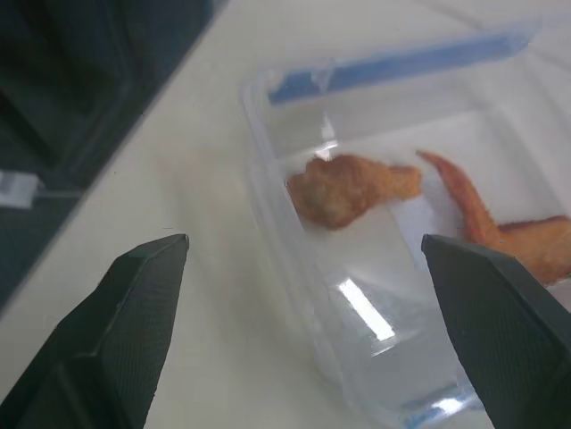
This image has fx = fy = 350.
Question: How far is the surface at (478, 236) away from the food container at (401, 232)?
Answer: About 0.040 m apart.

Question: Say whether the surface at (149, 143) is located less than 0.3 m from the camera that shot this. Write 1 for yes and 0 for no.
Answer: 1

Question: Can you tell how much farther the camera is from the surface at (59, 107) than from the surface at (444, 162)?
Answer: 0.651 m more distance.

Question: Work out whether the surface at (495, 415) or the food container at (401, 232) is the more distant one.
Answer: The food container at (401, 232) sits farther back.

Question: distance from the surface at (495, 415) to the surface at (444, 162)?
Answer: Just about 0.159 m.

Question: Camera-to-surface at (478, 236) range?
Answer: The surface at (478, 236) sits about 0.185 m away.

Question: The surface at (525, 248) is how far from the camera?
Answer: Roughly 0.182 m.

